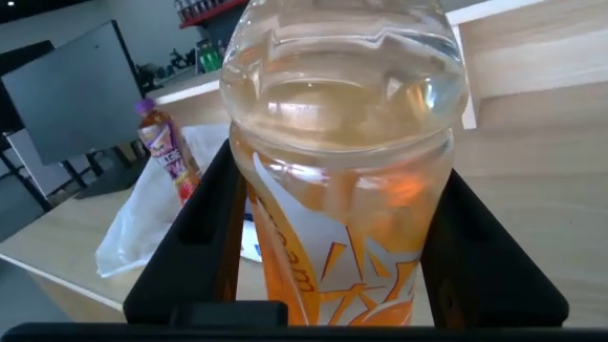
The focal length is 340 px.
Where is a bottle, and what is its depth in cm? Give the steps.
Position in the image: (163, 139)
Endpoints: (153, 157), (183, 138)
Span in the image = √((183 − 153)² + (157 − 138)²) = 36 px
Actual span ≈ 6.0 cm
Depth = focal length × actual span / span in the image = 340 × 6.0 / 36 = 56.7 cm
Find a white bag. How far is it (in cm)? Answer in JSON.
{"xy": [149, 211], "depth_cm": 66.7}
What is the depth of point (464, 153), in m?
0.475
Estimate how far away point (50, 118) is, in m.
1.123
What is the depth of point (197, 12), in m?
2.254
